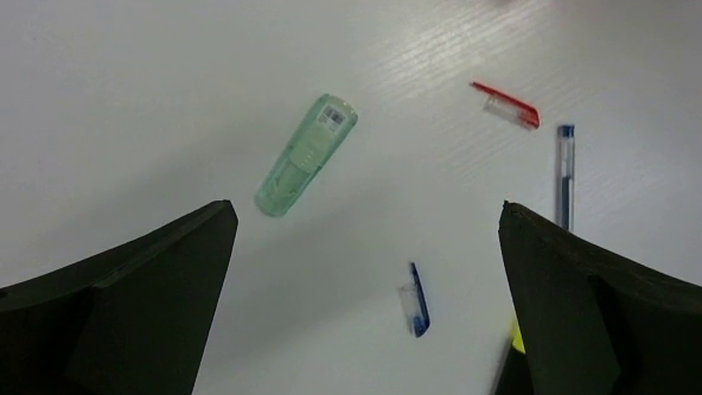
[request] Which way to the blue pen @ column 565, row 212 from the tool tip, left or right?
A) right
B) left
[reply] A
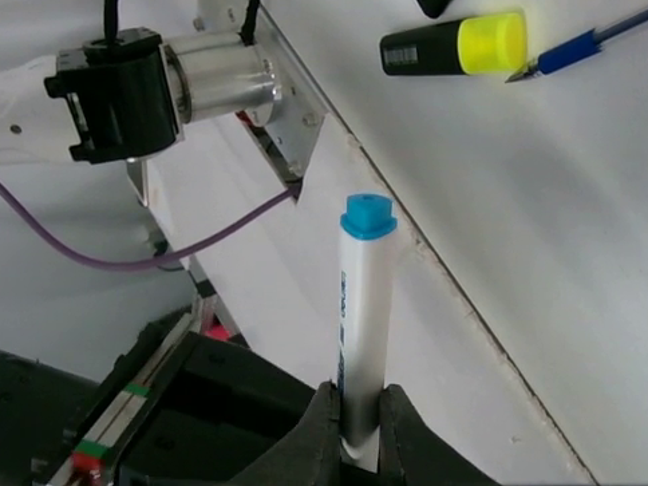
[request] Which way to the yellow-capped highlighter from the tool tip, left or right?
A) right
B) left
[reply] A
